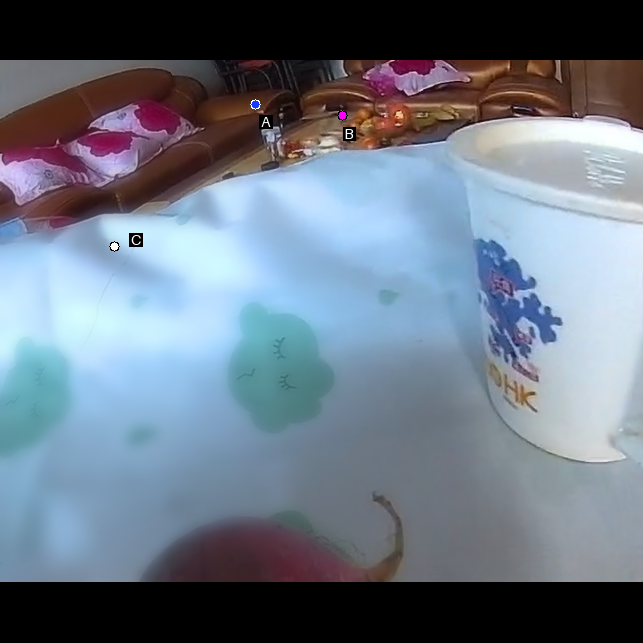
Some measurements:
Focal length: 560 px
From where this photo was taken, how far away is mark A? 3.22 m
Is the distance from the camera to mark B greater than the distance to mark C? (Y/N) Y
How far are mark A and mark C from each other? 3.23 m
